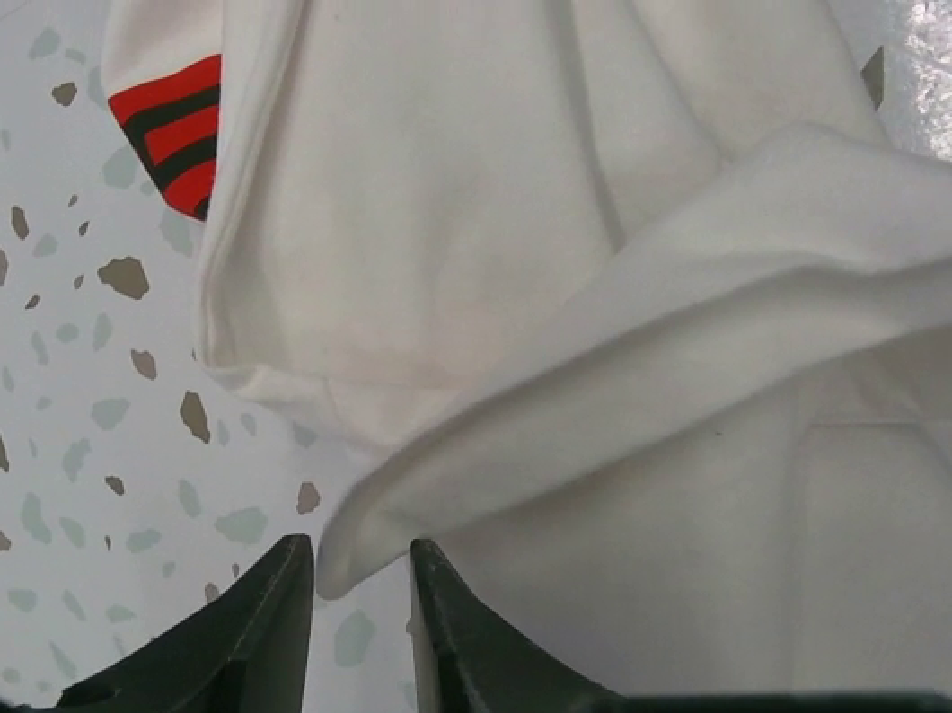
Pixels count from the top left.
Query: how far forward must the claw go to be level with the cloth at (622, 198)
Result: To be level with the cloth at (622, 198), the gripper must still advance 5.4 cm.
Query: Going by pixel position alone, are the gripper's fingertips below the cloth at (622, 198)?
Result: Yes.
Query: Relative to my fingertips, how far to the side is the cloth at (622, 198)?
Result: I need to move sideways to line up with the cloth at (622, 198), and the move is 5.5 cm to the right.
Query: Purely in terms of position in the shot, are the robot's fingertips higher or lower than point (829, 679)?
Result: In the shot, the robot's fingertips appear higher than point (829, 679).
